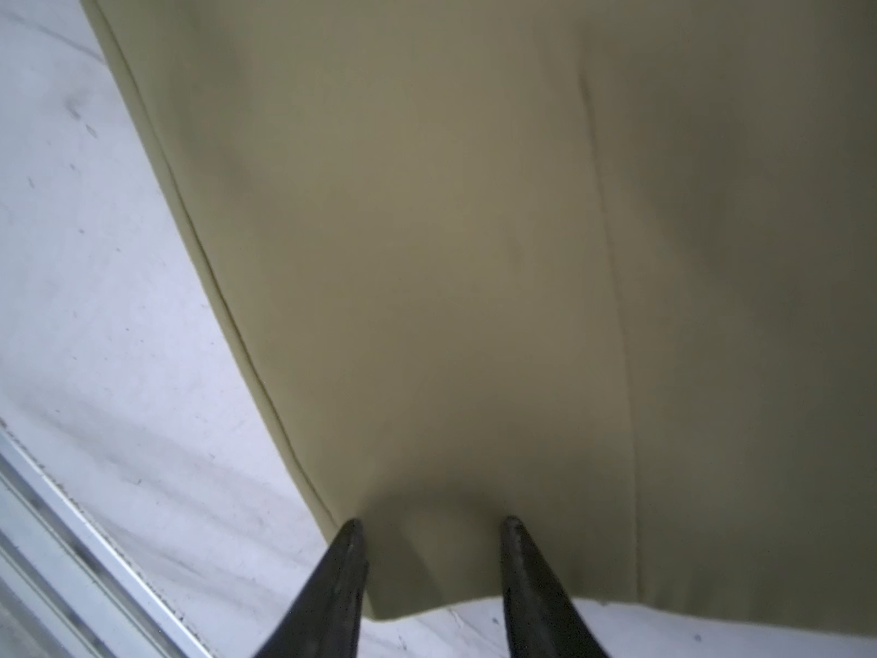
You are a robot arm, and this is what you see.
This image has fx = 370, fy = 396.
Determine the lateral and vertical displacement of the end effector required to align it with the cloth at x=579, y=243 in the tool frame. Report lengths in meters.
Move 0.033 m to the right and 0.066 m up.
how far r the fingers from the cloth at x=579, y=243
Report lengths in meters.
0.077 m away.
